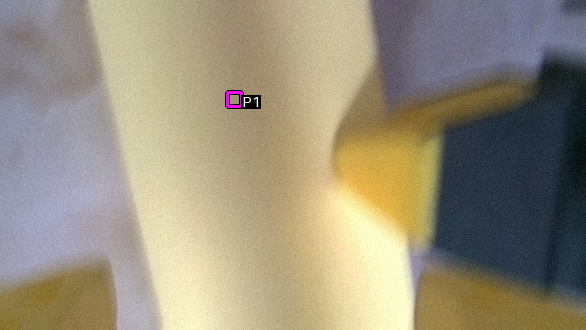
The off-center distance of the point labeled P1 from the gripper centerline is 0.009 metres left.
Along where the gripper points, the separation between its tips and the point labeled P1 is 0.078 metres.
